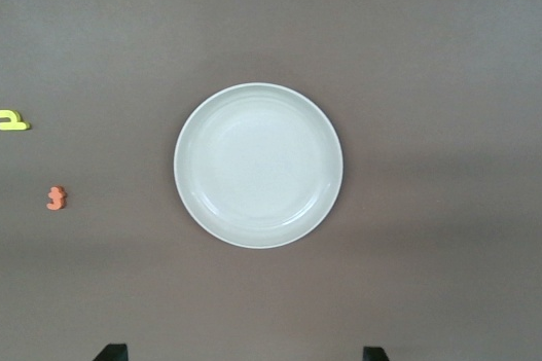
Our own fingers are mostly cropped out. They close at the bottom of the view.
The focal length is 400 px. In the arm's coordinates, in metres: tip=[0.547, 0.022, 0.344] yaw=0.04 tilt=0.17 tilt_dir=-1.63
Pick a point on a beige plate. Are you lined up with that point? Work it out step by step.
Beige plate: at (258, 165)
Spot straight below the gripper: (267, 181)
Error right in the picture: about -0.011 m
Error up in the picture: about 0.020 m
Picture right, in the arm's axes = (cos(yaw), sin(yaw)) = (cos(0.04), sin(0.04)) = (0.999, 0.040)
Picture up, in the arm's axes = (-sin(yaw), cos(yaw)) = (-0.040, 0.999)
Move = error right * picture right + error up * picture up = -0.011 * (0.999, 0.040) + 0.020 * (-0.040, 0.999) = (-0.012, 0.020) m
Target = tip + move = (0.547, 0.022) + (-0.012, 0.020) = (0.535, 0.042) m
Length of the move = sqrt((-0.012)^2 + 0.020^2) = 0.023 m
Lined up (within 0.02 m)? 0.023 >= 0.02, so no
